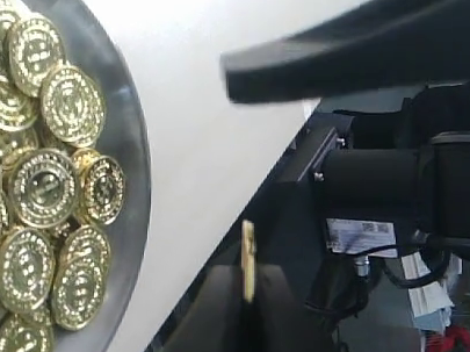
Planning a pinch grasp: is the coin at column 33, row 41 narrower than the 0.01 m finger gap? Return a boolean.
False
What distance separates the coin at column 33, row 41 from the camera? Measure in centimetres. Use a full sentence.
The coin at column 33, row 41 sits 24.6 cm from the camera.
